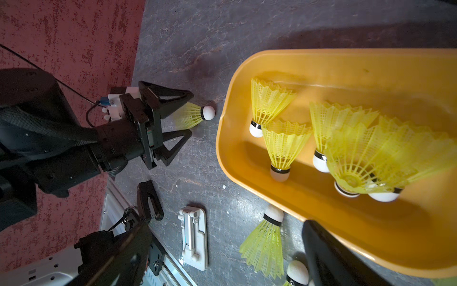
I want to know the distance between the gripper fingertips and the storage box at pixel (222, 148). (in cm)
Answer:
15 cm
